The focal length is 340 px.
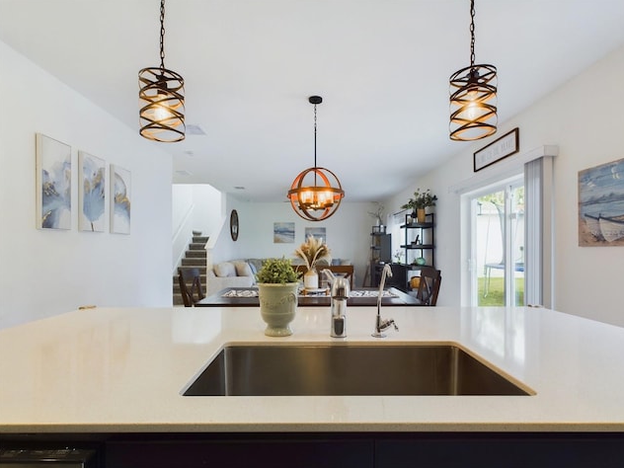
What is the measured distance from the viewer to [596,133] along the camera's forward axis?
233 cm

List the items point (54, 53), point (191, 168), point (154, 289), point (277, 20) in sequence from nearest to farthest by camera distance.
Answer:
point (277, 20) < point (54, 53) < point (154, 289) < point (191, 168)

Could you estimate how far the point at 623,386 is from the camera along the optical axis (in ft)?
2.60

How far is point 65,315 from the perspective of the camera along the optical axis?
5.06 ft

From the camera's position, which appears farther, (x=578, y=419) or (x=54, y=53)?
(x=54, y=53)

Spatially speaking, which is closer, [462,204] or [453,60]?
[453,60]

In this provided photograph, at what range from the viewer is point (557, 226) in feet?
8.93

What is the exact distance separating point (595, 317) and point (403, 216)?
17.0ft

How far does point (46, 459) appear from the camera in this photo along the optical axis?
649 millimetres

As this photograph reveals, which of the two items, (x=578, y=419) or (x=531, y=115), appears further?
(x=531, y=115)

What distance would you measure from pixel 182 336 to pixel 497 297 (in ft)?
13.3

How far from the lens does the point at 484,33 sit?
6.58 ft

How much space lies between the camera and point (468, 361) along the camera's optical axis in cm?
109

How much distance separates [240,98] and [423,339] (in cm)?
252

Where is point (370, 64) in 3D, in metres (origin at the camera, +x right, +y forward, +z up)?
(0.41, 2.35, 1.18)

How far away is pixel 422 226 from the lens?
233 inches

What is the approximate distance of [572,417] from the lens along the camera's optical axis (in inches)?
26.1

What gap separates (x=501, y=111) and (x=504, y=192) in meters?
1.11

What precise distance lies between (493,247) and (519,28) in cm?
286

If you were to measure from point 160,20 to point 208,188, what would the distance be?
818cm

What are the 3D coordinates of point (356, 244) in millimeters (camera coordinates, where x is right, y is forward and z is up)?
(1359, 10235, -315)

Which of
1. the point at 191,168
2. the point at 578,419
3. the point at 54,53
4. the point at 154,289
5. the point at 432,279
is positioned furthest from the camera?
the point at 191,168

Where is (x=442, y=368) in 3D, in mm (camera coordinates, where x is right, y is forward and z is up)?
(452, 1169, -465)
